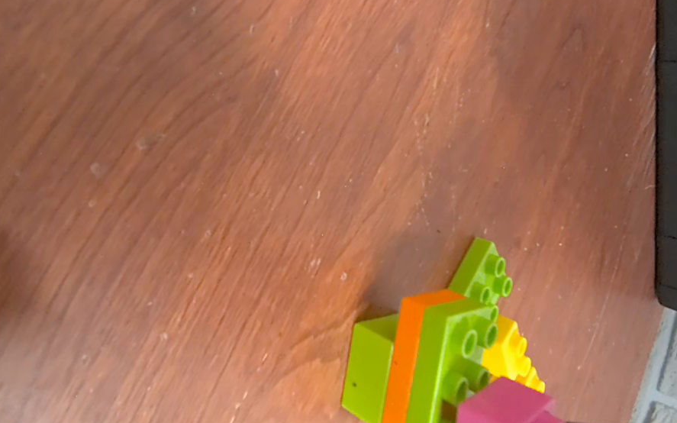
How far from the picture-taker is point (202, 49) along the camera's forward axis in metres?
0.13

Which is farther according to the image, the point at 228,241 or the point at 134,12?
the point at 228,241

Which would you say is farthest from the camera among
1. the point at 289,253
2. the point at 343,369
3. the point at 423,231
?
the point at 423,231

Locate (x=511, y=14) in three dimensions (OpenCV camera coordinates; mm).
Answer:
(81, -88, 243)

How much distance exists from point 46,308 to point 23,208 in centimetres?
2.3

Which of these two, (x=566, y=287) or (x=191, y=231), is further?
(x=566, y=287)

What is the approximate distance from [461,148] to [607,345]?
1.106 feet

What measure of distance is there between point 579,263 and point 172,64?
1.119ft

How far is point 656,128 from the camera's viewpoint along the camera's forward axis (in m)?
0.47

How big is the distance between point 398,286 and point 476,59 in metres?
0.10

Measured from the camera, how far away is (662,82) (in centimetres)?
43.2

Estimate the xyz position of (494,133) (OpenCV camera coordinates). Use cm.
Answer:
(7.4, -3.6, 25.3)

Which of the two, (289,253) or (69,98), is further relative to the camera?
(289,253)

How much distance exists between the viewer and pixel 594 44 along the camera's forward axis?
1.071 ft

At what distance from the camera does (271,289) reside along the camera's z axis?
16.6cm

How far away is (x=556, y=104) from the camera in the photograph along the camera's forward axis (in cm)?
30.0

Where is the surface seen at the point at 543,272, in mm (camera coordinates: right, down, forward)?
(126, 34, 333)

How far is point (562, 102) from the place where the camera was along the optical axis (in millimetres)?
306

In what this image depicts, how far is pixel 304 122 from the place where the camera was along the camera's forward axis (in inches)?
6.36

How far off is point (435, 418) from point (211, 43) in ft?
0.46

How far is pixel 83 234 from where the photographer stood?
0.12m

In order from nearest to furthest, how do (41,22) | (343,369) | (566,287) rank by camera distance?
1. (41,22)
2. (343,369)
3. (566,287)

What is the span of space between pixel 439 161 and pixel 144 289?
0.441 feet
